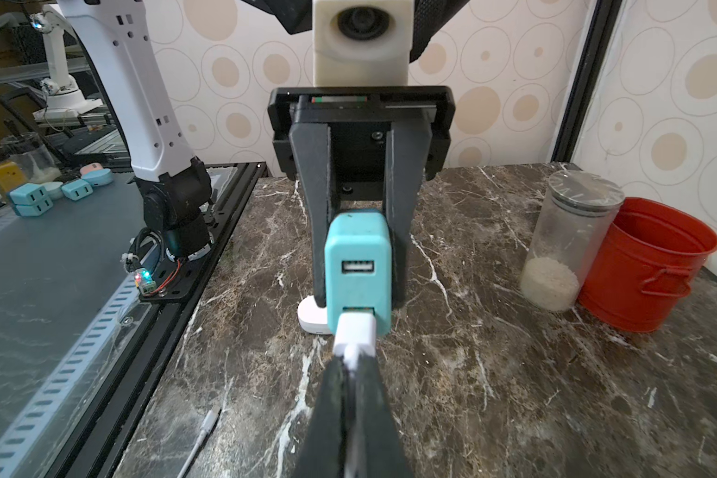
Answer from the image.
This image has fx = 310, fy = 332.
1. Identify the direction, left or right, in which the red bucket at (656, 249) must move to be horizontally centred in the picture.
Left.
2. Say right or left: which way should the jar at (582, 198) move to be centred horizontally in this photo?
Left.
